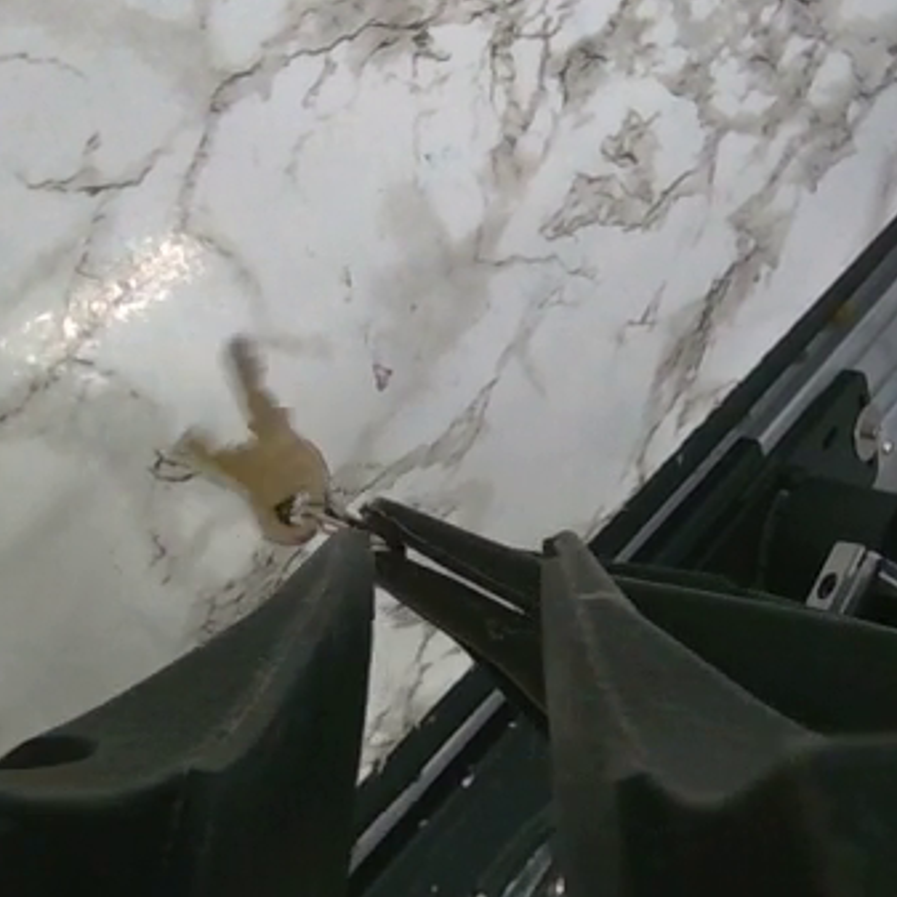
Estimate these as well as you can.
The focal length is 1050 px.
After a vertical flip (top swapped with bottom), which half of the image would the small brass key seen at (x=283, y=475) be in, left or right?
left
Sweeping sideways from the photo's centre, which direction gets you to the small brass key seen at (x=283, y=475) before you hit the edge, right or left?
left
